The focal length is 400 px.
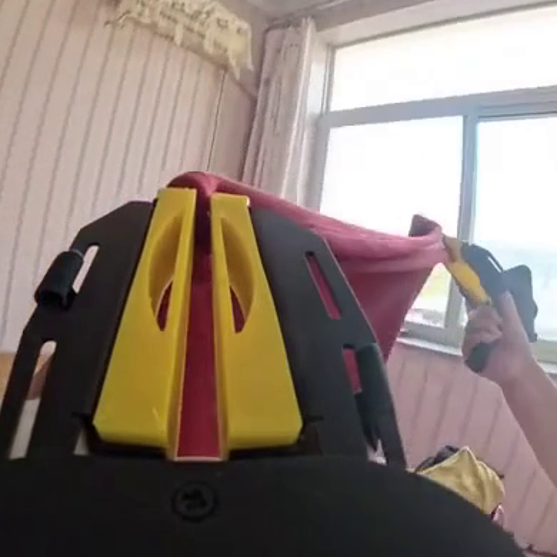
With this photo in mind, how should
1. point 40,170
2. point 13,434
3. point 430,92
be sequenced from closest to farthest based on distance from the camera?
point 13,434 < point 40,170 < point 430,92

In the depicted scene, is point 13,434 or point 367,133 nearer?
point 13,434

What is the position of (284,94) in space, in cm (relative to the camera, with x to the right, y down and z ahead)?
(6.7, -118.6, 245.2)

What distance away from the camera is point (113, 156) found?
1934mm

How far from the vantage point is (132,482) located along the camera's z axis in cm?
5.3

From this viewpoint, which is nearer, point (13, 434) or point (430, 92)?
point (13, 434)

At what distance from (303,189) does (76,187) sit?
146.5 cm

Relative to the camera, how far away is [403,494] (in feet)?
0.189

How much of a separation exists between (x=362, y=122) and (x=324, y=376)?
263.6cm

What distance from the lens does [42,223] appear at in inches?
68.07

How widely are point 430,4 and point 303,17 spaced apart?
88.4 centimetres

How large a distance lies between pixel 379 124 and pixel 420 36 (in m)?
0.646

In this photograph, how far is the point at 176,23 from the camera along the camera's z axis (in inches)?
75.63

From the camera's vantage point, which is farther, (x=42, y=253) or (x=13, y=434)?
(x=42, y=253)

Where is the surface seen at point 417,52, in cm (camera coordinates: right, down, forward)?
(93.5, -136.3, 221.1)

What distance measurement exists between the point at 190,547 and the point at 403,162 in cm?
250.2

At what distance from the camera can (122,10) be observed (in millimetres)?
1691

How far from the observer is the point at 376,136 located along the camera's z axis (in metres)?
2.419

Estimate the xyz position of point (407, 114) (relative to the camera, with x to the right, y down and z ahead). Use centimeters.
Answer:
(81.8, -95.1, 226.9)

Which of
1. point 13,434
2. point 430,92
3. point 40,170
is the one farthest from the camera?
point 430,92

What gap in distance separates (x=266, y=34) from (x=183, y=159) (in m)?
1.176

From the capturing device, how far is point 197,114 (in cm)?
226.9

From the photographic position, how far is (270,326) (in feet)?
0.275
